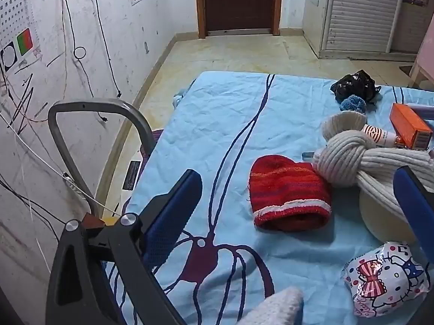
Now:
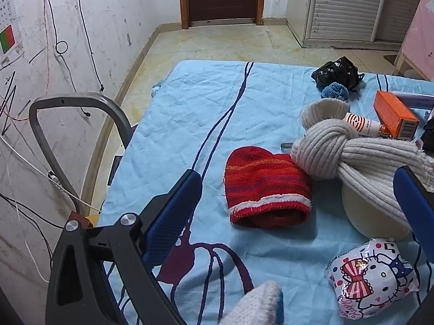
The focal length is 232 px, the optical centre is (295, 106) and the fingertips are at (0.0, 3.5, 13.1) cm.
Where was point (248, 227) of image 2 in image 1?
[271, 230]
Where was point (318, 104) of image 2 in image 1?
[338, 116]
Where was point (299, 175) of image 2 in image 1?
[320, 182]
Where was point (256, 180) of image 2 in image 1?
[279, 186]
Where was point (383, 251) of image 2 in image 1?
[397, 253]
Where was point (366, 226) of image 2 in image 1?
[381, 230]
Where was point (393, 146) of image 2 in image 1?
[408, 155]
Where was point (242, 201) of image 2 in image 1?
[266, 205]
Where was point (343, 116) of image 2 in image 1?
[361, 127]
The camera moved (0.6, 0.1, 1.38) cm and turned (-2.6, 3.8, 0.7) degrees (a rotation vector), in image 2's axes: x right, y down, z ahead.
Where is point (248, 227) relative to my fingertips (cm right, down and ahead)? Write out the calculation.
Same point in image 1: (271, 230)
Lens distortion: too large to triangulate
Depth: about 15.6 cm
Right of the camera: about -3.6 cm
Down from the camera: about 9.3 cm
Offset = (right, down, depth) - fingertips = (-3.6, 9.3, 15.6) - (0.0, 3.5, 13.1) = (-3.6, 5.8, 2.5) cm
Between the fingers? no
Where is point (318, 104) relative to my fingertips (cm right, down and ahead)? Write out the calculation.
Same point in image 1: (338, 116)
Lens distortion: small
Corrected for the turn = (338, 116) rotated by (2.6, -3.8, -0.7) degrees = (322, 105)
Shift in x = 322 - 318 = 4 px, too small to triangulate
Depth: about 20.5 cm
Right of the camera = (x - centre x) * depth / focal length = (318 - 295) * 20.5 / 232 = 2.0 cm
Down from the camera = (y - centre y) * depth / focal length = (104 - 106) * 20.5 / 232 = -0.2 cm
Offset = (right, down, depth) - fingertips = (2.0, -0.2, 20.5) - (0.0, 3.5, 13.1) = (2.0, -3.7, 7.4) cm
Between the fingers? no
